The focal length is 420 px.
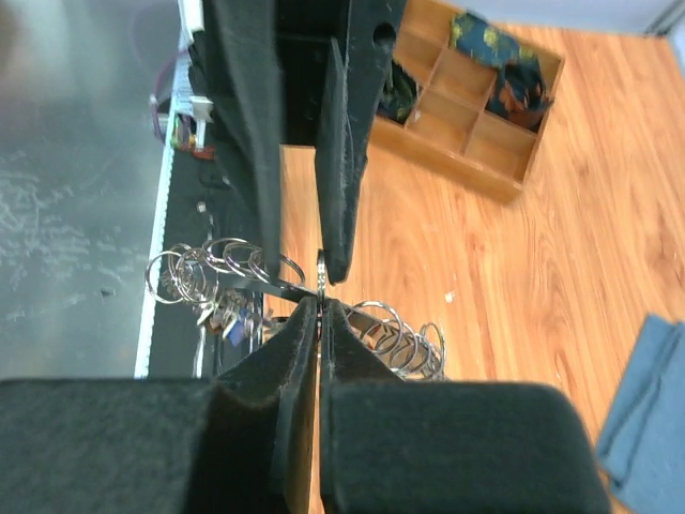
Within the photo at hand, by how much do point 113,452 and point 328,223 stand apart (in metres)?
0.122

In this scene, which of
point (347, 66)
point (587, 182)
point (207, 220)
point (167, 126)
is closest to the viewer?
point (347, 66)

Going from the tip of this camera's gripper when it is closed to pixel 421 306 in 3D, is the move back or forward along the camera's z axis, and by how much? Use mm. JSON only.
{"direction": "forward", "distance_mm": 355}

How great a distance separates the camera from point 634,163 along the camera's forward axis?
0.633 m

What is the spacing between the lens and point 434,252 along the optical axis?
53.3cm

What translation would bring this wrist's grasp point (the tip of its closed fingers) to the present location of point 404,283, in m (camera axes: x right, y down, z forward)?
(0.086, 0.016, 0.363)

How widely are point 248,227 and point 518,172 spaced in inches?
14.51

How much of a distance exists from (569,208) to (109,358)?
61.5 cm

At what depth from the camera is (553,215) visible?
57.9cm

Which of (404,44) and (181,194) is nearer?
(181,194)

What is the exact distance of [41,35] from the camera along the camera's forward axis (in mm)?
565

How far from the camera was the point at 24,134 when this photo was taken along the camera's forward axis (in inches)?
20.06

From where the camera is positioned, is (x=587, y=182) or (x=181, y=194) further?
(x=587, y=182)

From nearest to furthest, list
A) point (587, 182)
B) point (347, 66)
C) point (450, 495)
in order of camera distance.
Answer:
point (450, 495), point (347, 66), point (587, 182)

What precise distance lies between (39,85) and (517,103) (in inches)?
24.52

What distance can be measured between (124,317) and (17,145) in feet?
0.862

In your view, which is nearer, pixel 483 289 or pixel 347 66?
pixel 347 66

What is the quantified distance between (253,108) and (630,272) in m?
0.612

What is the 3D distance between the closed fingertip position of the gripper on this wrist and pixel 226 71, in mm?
93

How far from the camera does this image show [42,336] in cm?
43.3

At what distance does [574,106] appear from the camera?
0.658 m

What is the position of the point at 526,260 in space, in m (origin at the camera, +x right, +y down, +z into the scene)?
(0.246, 0.009, 0.547)

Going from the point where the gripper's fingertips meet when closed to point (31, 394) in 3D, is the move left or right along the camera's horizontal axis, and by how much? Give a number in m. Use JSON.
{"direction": "left", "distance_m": 0.018}

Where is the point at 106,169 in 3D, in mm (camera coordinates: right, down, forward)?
(-287, -104, 509)

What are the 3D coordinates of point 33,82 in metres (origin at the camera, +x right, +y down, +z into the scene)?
(-0.398, -0.223, 0.537)

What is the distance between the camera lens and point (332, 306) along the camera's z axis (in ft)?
0.442

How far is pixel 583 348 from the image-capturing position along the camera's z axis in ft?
1.688
